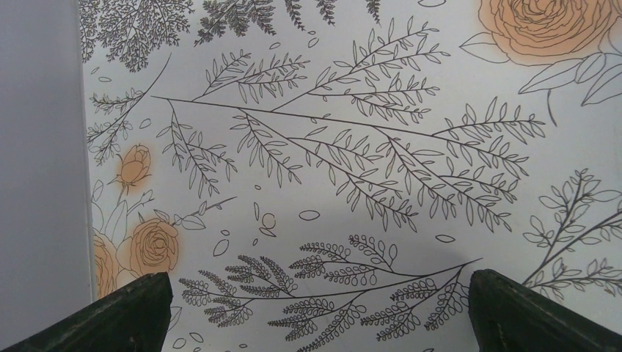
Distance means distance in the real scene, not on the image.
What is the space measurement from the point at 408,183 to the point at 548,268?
0.154 feet

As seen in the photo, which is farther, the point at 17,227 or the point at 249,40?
the point at 17,227

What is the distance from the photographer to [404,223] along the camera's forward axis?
0.107 meters

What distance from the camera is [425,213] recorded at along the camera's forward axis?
0.346ft

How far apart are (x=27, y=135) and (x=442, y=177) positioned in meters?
0.213

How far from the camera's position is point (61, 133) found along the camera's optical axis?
16.5cm

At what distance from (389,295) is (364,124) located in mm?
60

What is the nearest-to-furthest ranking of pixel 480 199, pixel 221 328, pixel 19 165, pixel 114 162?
pixel 480 199, pixel 221 328, pixel 114 162, pixel 19 165

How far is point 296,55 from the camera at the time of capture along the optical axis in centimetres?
12.9

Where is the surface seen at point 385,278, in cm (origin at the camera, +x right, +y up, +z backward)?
(2.5, -3.5, -10.7)

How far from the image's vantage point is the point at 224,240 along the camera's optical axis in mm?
127

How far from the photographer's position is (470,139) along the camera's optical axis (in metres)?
0.104

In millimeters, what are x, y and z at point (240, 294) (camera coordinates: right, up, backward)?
(-28, -46, -122)

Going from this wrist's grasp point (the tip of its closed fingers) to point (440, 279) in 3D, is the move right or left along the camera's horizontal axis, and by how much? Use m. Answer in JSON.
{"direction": "right", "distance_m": 0.039}

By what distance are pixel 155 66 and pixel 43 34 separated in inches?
3.53

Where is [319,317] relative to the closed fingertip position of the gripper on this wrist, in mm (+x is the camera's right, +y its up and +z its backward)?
(1, -16, -16)

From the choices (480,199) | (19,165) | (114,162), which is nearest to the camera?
(480,199)

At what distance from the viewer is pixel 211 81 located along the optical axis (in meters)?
0.140

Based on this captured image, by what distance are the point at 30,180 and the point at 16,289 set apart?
0.182ft

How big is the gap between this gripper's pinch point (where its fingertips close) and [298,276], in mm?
22

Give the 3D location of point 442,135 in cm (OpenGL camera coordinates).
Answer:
(4.4, 1.3, -10.7)

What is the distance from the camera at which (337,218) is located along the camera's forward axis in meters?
0.114

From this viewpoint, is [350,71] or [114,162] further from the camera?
[114,162]

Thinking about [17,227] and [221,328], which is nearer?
[221,328]

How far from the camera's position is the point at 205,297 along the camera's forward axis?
0.126 m

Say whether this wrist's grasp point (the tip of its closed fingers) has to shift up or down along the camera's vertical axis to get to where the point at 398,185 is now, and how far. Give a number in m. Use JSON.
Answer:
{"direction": "up", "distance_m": 0.031}
